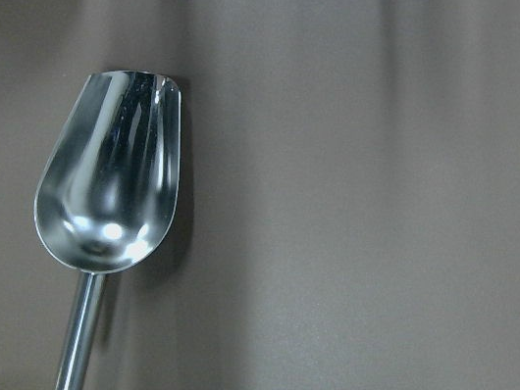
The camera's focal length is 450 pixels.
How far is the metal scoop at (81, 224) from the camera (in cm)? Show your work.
True size ≈ 7.5 cm
Endpoints: (34, 204), (150, 254)
Size in the image = √((150 − 34)² + (254 − 204)²) = 126 px
Distance from the camera = focal length × true size ÷ size in the image = 450 × 7.5 ÷ 126 = 26.8 cm
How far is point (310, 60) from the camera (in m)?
0.297
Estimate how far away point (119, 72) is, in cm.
29.0
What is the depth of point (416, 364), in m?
0.295
